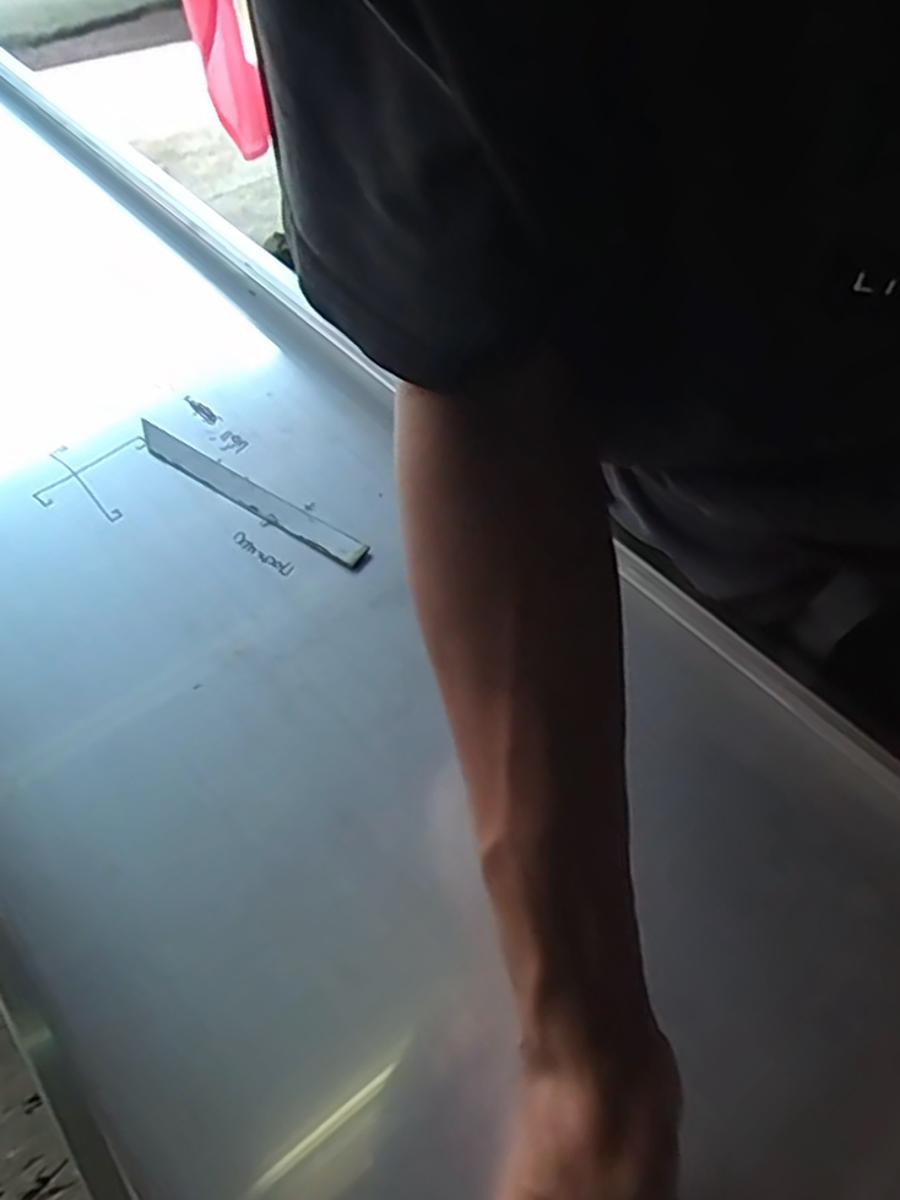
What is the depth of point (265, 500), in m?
0.579
